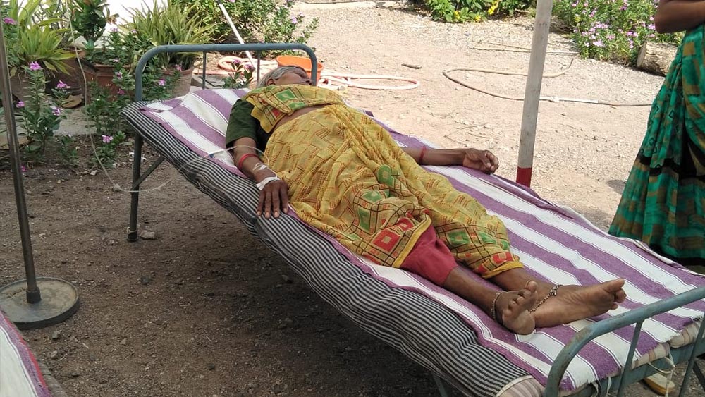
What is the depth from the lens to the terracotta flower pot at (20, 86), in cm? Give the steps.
Edge pixels: (20, 73), (20, 100)
Physical span across the line of sight ≈ 18.8 cm
Span in the image = 100 - 73 = 27 px
Focal length ≈ 670 px
Distance from the camera = focal length · physical span / span in the image = 670 · 18.8 / 27 = 466.5 cm
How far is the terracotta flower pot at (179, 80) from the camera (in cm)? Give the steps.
Edge pixels: (173, 70), (173, 97)
Physical span across the line of sight ≈ 20.6 cm
Span in the image = 97 - 70 = 27 px
Distance from the camera = focal length · physical span / span in the image = 670 · 20.6 / 27 = 511.2 cm
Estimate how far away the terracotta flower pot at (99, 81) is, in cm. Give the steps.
Edge pixels: (89, 64), (89, 102)
Physical span across the line of sight ≈ 27.1 cm
Span in the image = 102 - 64 = 38 px
Distance from the camera = focal length · physical span / span in the image = 670 · 27.1 / 38 = 477.8 cm
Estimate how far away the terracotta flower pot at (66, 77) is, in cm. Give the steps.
Edge pixels: (46, 84), (84, 84)
Physical span across the line of sight ≈ 28.3 cm
Span in the image = 84 - 46 = 38 px
Distance from the camera = focal length · physical span / span in the image = 670 · 28.3 / 38 = 499.0 cm
